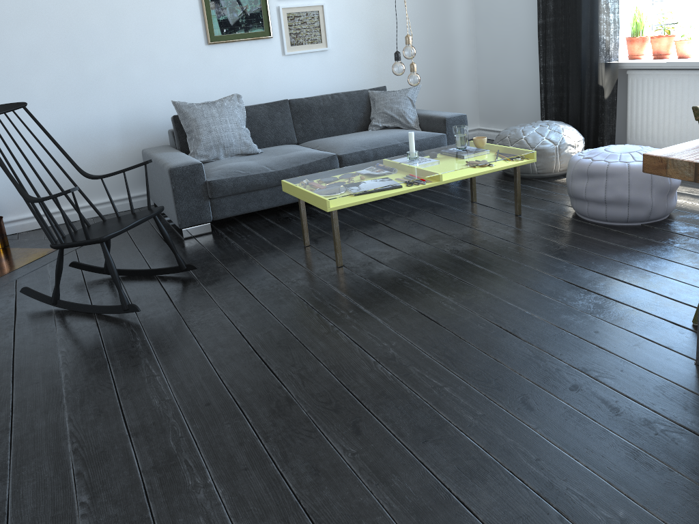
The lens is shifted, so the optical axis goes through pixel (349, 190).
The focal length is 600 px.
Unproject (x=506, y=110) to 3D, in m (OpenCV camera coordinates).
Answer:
(1.55, -0.79, 5.93)

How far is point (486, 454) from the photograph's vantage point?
169cm

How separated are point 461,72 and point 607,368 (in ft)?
14.7

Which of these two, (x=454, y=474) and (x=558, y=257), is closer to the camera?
(x=454, y=474)

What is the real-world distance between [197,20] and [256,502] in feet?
13.1

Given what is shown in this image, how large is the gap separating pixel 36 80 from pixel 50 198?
2.01 metres

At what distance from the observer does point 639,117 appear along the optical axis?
4.66 m

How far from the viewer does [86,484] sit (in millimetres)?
1727

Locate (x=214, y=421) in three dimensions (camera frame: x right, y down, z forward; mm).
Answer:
(-442, 753, 1960)

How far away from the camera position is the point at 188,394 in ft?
6.98

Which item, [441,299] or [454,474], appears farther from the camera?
[441,299]

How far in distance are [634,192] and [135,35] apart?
3661mm

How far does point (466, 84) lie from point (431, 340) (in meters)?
4.28

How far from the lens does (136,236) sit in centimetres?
408

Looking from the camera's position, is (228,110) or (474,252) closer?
(474,252)

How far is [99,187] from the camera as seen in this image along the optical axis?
4681 mm

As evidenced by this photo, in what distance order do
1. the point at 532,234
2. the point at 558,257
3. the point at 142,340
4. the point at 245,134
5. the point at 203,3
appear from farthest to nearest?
1. the point at 203,3
2. the point at 245,134
3. the point at 532,234
4. the point at 558,257
5. the point at 142,340

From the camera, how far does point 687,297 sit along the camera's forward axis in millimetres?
2467

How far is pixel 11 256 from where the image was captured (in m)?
3.91

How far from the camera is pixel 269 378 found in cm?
218

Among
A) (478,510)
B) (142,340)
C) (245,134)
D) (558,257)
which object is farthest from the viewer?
(245,134)

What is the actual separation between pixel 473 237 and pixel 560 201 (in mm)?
838

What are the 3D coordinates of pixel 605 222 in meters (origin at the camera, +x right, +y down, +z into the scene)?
(1.45, 0.18, 3.42)
